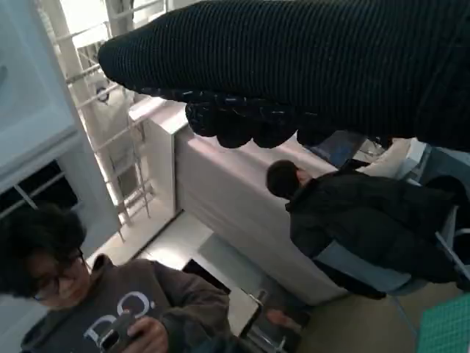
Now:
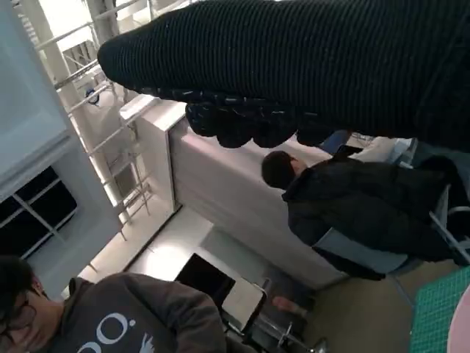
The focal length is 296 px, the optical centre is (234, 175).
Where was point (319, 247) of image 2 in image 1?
[320, 260]
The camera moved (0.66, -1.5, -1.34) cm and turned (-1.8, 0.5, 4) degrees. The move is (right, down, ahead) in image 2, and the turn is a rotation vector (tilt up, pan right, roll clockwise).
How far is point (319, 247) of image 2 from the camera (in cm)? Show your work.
Same point in image 1: (320, 260)
Lens distortion: small
Corrected for the turn = (320, 260) rotated by (1.8, -0.5, -4) degrees = (322, 244)
Parallax in x = 322 - 319 = 3 px, too small to triangulate
Estimated depth: about 104.4 cm
